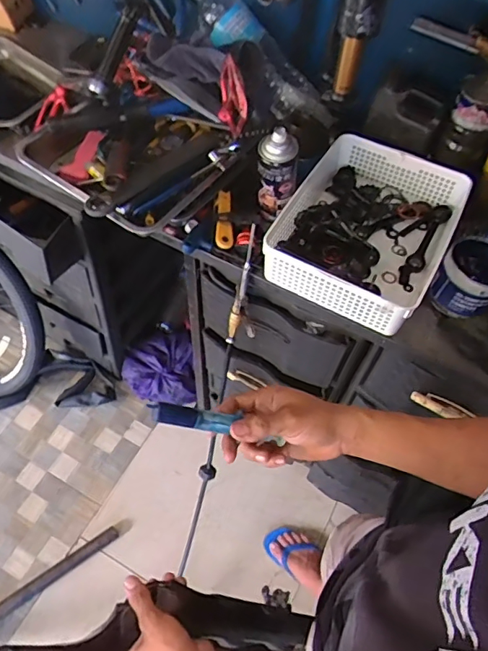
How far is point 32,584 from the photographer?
1.326 meters

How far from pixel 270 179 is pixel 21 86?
2.193 ft

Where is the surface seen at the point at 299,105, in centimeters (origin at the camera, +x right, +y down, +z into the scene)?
(10.7, -42.4, 95.4)

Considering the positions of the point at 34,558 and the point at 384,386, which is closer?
the point at 384,386

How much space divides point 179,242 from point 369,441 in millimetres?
485

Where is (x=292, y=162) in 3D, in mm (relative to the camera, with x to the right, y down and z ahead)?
(79, -264, 801)

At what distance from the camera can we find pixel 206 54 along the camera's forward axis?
0.837 meters

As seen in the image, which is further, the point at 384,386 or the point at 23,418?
the point at 23,418

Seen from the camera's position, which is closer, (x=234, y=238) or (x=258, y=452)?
(x=258, y=452)

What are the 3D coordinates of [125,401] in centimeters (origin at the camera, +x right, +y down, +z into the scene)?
(-38.4, 24.6, 160.4)

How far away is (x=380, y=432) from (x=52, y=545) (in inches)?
47.45

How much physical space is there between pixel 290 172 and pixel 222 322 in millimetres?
330

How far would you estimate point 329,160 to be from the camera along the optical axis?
2.930ft

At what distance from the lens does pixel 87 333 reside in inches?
58.97

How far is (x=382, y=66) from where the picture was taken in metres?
0.862

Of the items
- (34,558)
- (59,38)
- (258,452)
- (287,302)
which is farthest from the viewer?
(34,558)

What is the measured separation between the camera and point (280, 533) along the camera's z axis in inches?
55.94

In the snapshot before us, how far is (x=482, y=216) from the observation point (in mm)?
906

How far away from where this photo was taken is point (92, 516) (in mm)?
1447

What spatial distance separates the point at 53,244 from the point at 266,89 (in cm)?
60.0

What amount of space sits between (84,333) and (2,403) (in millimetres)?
355

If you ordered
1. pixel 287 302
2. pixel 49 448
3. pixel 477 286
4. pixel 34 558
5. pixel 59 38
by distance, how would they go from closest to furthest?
pixel 477 286 → pixel 287 302 → pixel 59 38 → pixel 34 558 → pixel 49 448

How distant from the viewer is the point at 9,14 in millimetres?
1133
